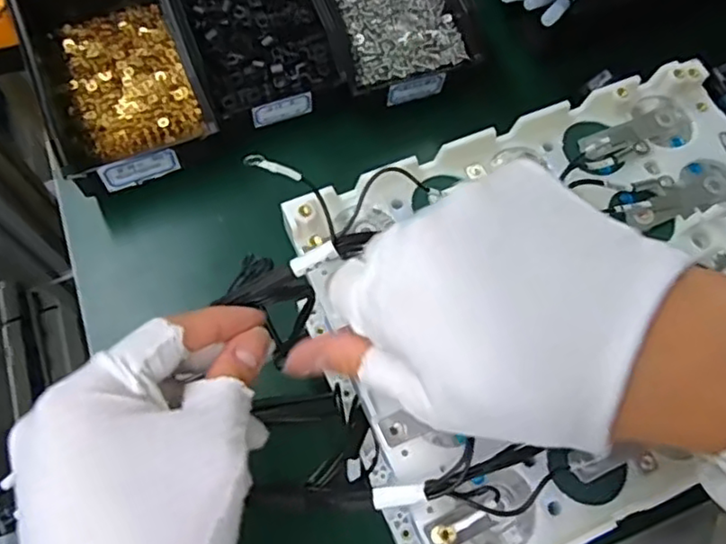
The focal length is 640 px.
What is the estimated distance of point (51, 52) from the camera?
19.38 inches

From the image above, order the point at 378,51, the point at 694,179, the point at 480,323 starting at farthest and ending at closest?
the point at 378,51, the point at 694,179, the point at 480,323

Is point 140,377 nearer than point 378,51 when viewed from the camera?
Yes

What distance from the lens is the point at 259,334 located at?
0.903 feet

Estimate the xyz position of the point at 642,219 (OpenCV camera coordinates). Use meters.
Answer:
(0.133, -0.026, 0.305)

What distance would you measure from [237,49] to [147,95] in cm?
7.7

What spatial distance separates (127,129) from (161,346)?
275 millimetres

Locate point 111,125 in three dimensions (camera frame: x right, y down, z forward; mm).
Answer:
(-183, -108, 463)

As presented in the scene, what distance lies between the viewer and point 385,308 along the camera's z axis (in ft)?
0.689

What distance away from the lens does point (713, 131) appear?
12.85 inches

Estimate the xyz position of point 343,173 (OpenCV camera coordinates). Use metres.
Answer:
(-0.015, -0.077, 0.493)

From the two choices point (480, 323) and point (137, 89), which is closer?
point (480, 323)

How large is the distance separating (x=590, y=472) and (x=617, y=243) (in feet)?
0.347

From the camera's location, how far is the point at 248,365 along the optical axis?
268mm

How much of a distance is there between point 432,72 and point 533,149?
168 millimetres

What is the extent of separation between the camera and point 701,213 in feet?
1.003

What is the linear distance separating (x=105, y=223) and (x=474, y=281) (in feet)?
1.081

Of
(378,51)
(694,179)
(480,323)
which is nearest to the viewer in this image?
(480,323)

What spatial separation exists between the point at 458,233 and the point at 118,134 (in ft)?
1.118

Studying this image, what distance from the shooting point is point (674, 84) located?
1.069 feet

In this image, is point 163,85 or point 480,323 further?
point 163,85

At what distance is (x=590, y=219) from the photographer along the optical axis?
0.211 meters

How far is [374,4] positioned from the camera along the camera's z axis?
1.583 ft
